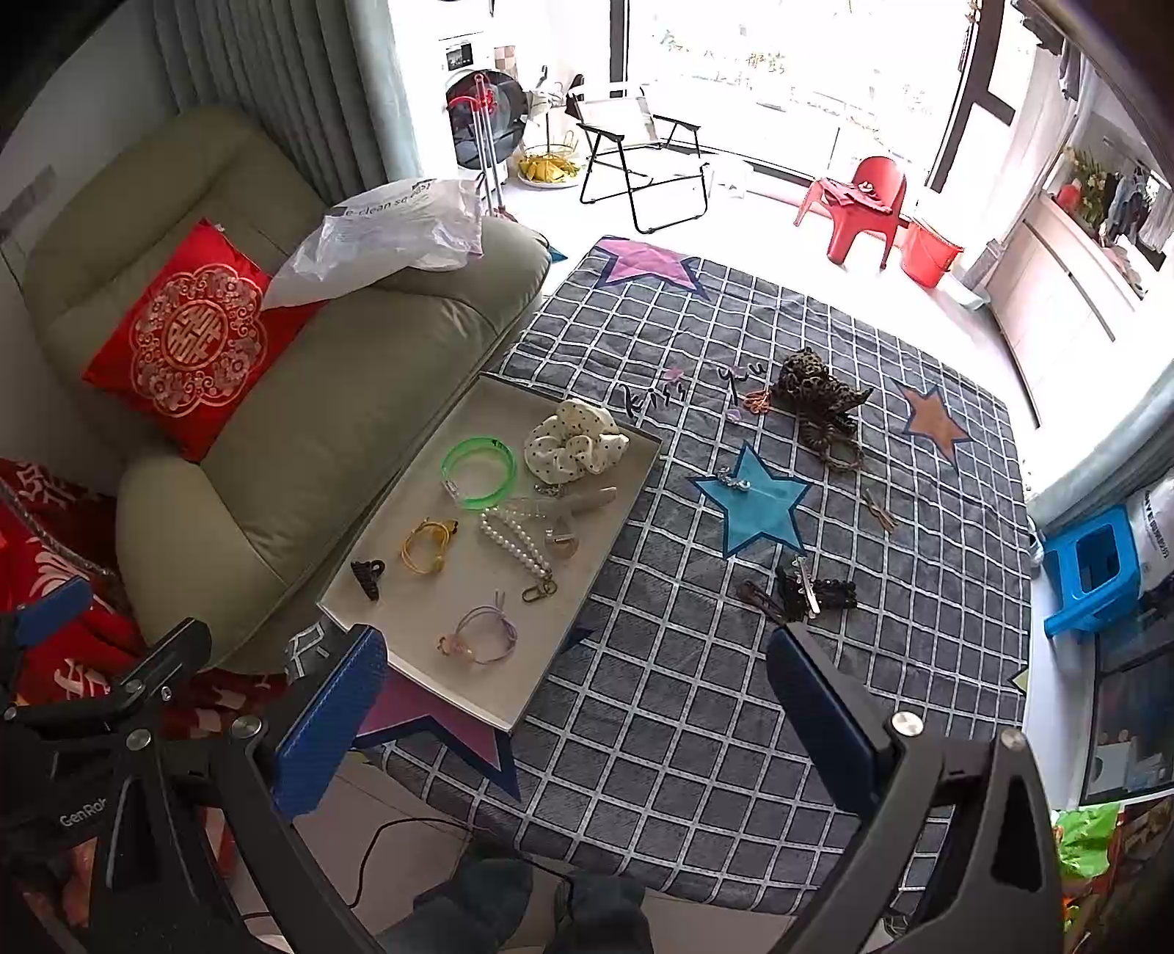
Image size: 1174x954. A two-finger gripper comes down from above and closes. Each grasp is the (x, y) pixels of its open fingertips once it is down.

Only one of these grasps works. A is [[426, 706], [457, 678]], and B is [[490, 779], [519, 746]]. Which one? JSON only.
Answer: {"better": "A", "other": "finger_hits_object"}

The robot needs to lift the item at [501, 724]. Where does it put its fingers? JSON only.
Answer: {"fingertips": [[552, 625], [576, 658]]}

